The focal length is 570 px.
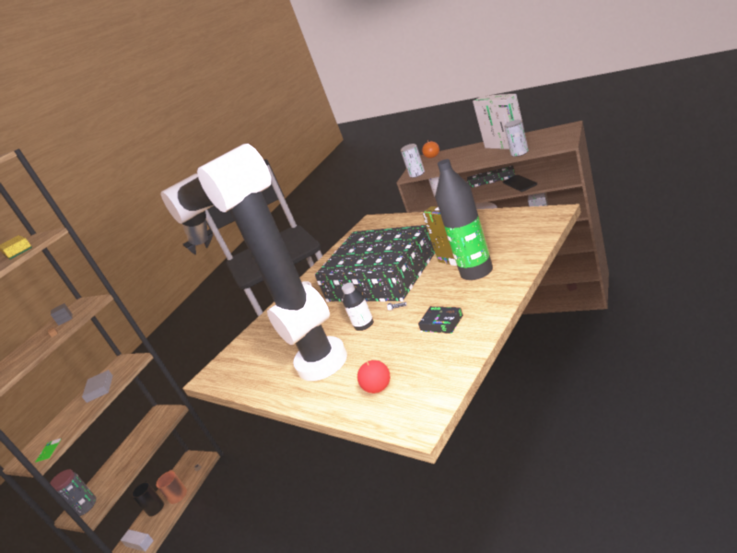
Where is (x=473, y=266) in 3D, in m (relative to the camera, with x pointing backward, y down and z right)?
(-1.423, -0.024, 0.265)

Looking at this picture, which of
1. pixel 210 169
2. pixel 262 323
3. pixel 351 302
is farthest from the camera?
pixel 262 323

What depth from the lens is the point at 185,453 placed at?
2.46 m

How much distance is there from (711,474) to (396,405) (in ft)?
3.44

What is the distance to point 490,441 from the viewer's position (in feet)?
6.42

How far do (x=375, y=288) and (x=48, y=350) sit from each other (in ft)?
3.56

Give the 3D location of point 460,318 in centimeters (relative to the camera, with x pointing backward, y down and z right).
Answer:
(-131.5, 9.7, 21.3)

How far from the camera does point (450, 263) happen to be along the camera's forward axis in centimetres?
154.6

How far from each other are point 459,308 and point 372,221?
757mm

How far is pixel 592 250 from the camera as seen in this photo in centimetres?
220.2

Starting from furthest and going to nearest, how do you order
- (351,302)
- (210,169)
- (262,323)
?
(262,323) > (351,302) > (210,169)

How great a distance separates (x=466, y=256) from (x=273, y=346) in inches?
22.12

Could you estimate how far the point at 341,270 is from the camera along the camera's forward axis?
153.6 centimetres

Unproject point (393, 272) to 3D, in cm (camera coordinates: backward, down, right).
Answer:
(-144.0, -1.1, 6.5)

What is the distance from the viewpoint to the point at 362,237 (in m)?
1.67

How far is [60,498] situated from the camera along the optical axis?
175.9 centimetres

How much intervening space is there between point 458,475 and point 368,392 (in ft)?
2.85

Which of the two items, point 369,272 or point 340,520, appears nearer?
point 369,272

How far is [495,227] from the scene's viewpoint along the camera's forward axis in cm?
164.5

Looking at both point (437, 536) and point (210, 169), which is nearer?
point (210, 169)

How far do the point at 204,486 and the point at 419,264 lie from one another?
1382mm

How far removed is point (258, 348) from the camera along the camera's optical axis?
1.53 meters

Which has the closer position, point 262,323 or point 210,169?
point 210,169
